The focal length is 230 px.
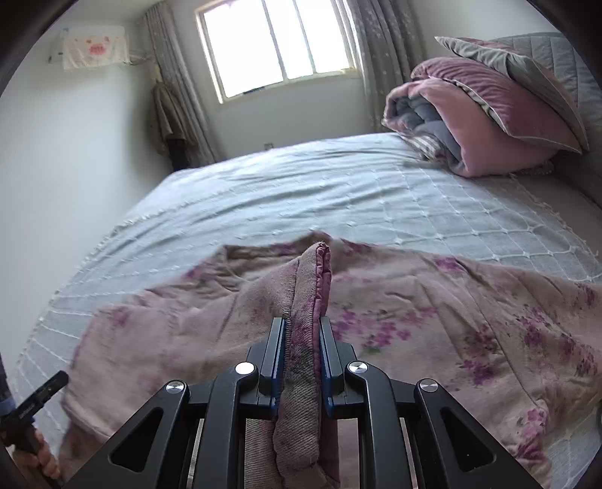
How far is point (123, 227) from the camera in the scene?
755 mm

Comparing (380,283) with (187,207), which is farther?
(187,207)

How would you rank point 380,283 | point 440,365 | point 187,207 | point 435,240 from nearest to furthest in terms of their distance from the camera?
point 440,365
point 380,283
point 435,240
point 187,207

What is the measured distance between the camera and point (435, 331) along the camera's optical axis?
17.9 cm

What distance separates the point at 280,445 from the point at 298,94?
228.1 centimetres

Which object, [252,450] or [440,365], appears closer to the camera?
[252,450]

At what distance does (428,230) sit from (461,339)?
0.741 feet

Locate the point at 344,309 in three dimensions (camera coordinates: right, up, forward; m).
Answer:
(0.044, -0.046, 0.233)

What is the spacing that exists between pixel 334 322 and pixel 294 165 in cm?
69.7

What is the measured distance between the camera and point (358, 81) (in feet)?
5.091

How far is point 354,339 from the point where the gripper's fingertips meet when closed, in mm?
92

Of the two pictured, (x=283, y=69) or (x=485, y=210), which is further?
(x=283, y=69)

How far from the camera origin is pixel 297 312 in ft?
0.402

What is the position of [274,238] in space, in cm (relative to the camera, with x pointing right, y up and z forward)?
(-5.1, 4.7, 41.4)

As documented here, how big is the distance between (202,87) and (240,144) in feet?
2.526

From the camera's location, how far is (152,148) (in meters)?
1.628

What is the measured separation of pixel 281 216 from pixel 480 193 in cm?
45.2

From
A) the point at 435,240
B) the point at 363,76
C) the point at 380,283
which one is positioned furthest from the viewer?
the point at 363,76

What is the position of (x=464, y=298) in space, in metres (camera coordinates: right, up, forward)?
(0.162, -0.033, 0.189)

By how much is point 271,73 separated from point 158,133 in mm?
1187

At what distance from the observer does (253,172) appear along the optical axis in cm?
82.8

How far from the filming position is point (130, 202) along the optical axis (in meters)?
1.460

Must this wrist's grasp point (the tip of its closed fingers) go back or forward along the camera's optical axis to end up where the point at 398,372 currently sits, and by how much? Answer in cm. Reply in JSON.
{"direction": "forward", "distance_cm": 3.4}

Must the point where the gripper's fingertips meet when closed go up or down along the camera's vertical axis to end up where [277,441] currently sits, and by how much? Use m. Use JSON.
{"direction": "down", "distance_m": 0.039}

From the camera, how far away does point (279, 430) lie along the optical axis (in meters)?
0.081

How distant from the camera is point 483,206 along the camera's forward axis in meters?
0.350

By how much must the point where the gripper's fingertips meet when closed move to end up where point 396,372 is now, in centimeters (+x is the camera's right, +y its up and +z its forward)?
(7.6, -5.2, 3.5)
